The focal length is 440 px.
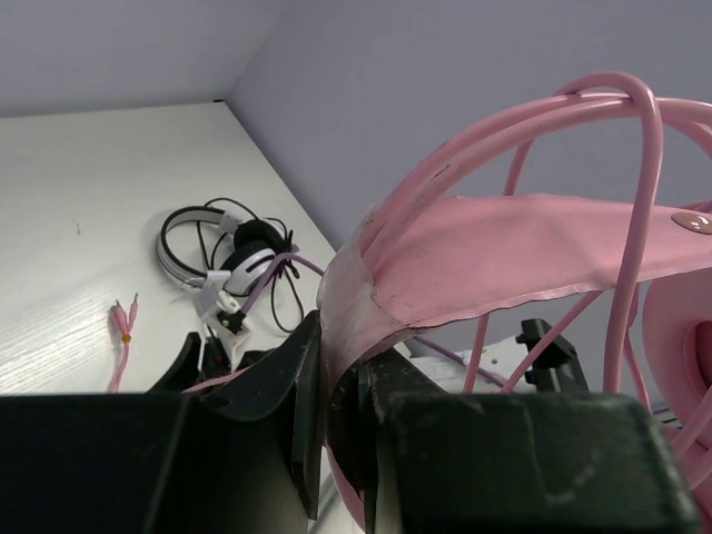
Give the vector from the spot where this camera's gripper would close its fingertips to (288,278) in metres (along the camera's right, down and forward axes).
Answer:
(-0.126, -0.006, 0.667)

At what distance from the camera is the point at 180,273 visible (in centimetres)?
63.5

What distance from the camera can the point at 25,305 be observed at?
0.503 metres

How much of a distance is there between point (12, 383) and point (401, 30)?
0.757 metres

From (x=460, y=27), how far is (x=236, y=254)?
0.517 metres

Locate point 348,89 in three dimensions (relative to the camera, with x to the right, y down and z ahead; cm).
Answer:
(-2.0, -35.3, 83.4)

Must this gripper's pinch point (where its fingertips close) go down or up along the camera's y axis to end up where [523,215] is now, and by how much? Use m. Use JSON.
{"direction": "up", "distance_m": 0.032}

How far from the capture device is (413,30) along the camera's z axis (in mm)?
742

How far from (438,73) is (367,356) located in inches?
29.89

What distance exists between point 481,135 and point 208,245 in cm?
67.7

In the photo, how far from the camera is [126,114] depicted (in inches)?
29.36

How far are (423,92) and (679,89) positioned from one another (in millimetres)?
383

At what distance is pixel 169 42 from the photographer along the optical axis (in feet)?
2.281

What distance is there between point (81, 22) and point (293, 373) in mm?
677

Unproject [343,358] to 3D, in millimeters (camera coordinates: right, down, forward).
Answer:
(-4, 21, 107)

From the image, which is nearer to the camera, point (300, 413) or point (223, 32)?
point (300, 413)

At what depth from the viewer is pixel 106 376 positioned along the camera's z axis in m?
0.526

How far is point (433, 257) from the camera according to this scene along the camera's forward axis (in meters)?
0.111

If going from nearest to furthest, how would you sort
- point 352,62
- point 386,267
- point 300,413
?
1. point 300,413
2. point 386,267
3. point 352,62

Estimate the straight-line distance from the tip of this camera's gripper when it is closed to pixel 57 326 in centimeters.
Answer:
51.3

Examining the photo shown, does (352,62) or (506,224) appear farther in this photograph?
(352,62)

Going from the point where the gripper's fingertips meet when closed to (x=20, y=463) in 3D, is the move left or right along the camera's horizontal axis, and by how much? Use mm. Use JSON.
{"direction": "left", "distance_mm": 18}

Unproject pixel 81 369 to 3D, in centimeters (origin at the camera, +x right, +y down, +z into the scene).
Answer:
(-32.9, 11.5, 51.2)

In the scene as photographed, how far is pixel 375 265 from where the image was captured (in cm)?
11.2

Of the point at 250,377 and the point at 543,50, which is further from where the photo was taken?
the point at 543,50

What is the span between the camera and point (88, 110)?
69.6 centimetres

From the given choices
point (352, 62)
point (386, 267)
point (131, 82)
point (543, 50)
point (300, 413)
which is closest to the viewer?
point (300, 413)
